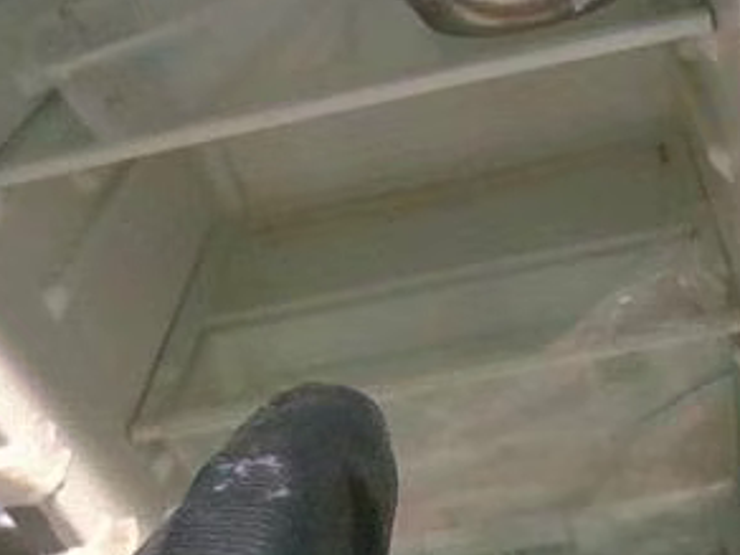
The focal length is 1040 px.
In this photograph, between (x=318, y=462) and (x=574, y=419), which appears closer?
(x=318, y=462)

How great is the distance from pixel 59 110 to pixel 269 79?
122mm

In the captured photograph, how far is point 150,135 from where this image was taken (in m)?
0.538

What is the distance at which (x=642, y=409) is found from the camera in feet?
1.946

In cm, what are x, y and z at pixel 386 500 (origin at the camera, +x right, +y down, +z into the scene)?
(0.1, 2.1, 9.8)

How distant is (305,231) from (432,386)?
0.243 m

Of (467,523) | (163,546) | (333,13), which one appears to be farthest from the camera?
(467,523)

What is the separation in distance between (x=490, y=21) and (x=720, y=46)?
0.111 m

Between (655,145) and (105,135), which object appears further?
(655,145)

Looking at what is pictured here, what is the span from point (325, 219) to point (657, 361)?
1.072 feet

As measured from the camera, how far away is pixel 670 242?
0.643 meters

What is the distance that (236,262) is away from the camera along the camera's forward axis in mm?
804

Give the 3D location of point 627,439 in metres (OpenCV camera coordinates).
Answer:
(0.156, 0.099, 0.609)

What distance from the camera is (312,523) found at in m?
0.073

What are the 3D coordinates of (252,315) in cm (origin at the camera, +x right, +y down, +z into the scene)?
(-8.1, 2.8, 74.8)

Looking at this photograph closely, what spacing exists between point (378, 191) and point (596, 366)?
11.61 inches

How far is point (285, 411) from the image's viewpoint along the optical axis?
0.292ft

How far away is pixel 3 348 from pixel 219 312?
0.730ft

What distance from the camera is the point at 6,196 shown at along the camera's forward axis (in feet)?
1.909

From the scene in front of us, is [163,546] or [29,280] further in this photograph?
[29,280]

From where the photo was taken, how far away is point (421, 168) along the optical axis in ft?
2.646

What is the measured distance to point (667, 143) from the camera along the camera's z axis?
735 millimetres

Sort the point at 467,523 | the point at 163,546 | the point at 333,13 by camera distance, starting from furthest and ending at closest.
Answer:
the point at 467,523, the point at 333,13, the point at 163,546
